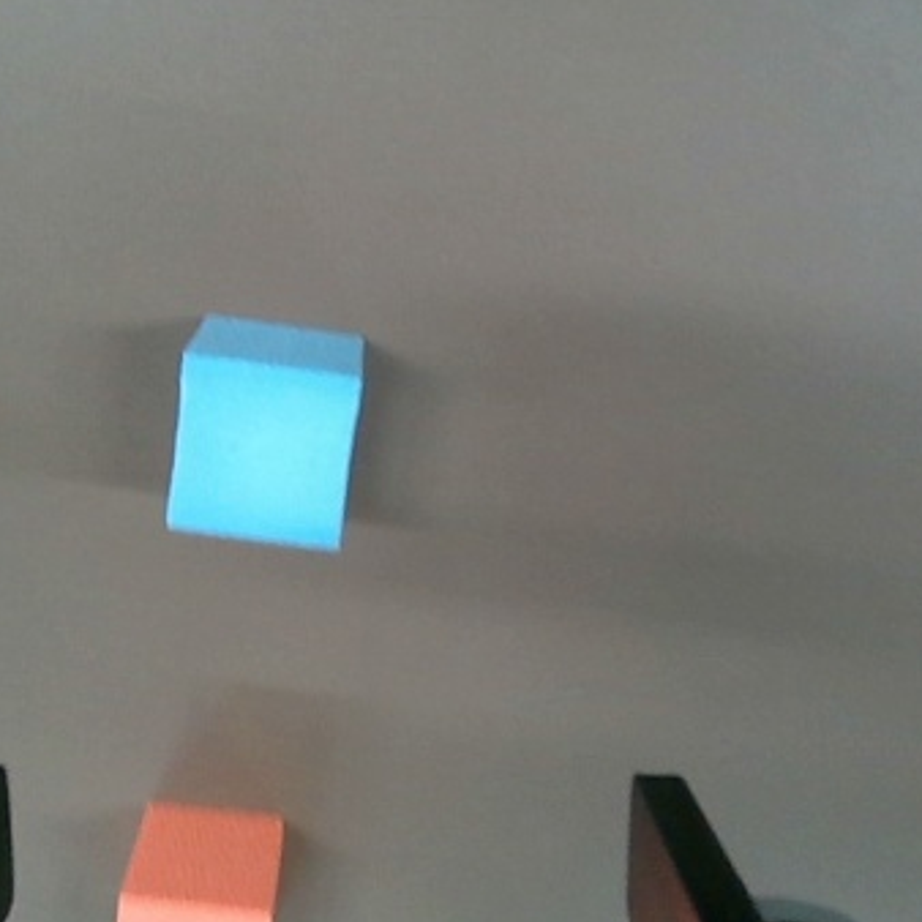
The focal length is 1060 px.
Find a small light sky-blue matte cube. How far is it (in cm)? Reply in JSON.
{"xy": [268, 388], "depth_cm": 34.4}
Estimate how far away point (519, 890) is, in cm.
48.3
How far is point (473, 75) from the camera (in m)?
0.376
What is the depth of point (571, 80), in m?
0.377
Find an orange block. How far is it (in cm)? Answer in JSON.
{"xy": [203, 874], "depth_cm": 42.9}
